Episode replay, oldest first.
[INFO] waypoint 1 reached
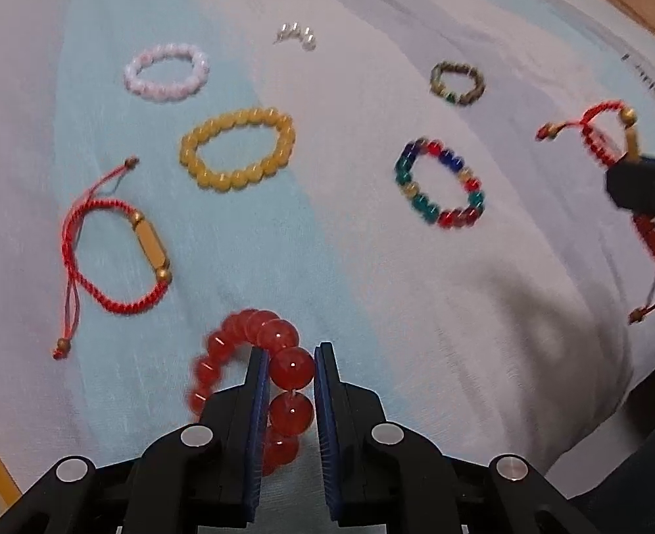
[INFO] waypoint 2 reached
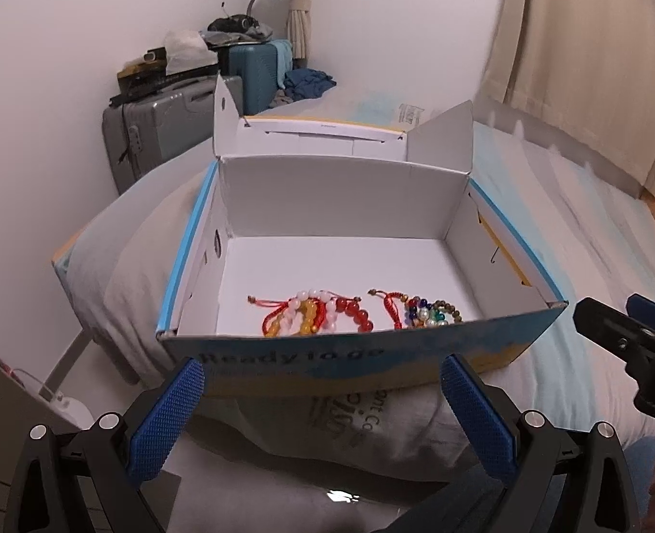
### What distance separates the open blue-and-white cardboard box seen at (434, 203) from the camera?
15.4 inches

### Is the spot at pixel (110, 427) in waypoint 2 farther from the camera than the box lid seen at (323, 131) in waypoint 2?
no

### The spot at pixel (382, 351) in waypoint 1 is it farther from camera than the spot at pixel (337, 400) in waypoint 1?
yes

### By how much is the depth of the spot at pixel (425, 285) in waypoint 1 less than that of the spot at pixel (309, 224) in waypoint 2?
7.1 inches

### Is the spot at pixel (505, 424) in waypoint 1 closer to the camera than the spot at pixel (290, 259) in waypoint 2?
yes

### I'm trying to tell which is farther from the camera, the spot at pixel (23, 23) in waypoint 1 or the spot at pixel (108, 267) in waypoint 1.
the spot at pixel (23, 23) in waypoint 1

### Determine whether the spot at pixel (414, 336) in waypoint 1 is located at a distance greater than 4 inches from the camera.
yes

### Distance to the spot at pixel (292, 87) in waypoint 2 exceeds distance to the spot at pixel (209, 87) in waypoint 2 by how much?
13.5 inches

